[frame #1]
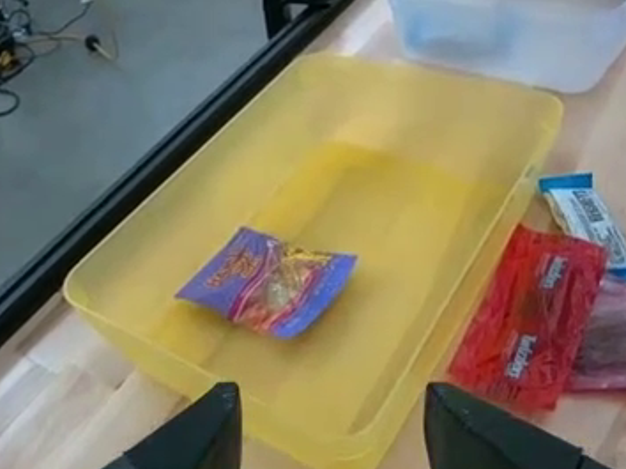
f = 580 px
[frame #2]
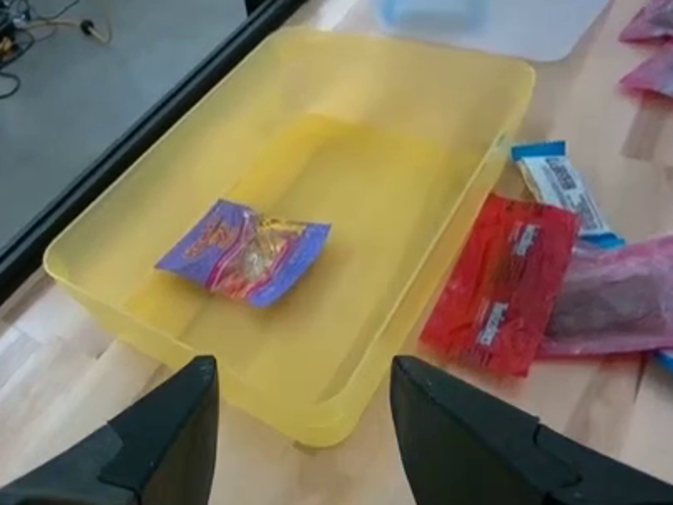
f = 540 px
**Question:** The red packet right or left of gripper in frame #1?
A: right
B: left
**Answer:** A: right

